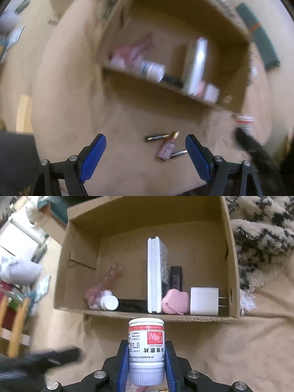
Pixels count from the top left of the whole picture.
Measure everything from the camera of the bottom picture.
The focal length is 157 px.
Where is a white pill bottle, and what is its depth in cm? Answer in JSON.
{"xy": [146, 351], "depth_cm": 10.2}
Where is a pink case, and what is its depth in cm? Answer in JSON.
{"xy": [175, 301], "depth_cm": 22.7}
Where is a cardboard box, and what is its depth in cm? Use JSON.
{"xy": [231, 249], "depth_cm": 14.8}
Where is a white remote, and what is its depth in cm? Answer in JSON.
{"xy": [153, 274], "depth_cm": 23.3}
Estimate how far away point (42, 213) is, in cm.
44.1
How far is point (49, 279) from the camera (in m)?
1.447
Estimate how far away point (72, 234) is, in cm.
26.9
